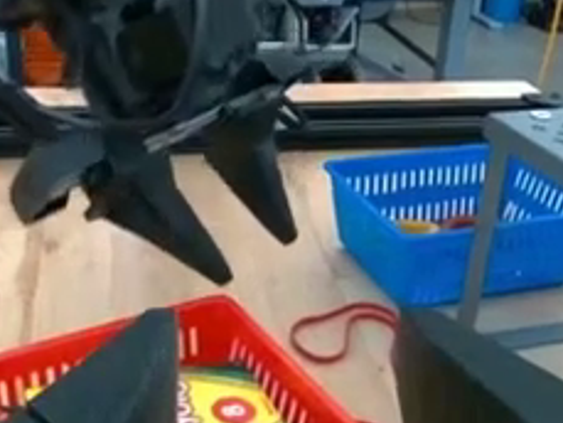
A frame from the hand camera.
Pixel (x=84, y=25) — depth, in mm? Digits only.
385

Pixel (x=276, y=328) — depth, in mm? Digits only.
461

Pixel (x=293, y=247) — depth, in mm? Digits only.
549

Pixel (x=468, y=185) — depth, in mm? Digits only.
578

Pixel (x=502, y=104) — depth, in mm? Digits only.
787

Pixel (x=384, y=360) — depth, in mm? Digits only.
442

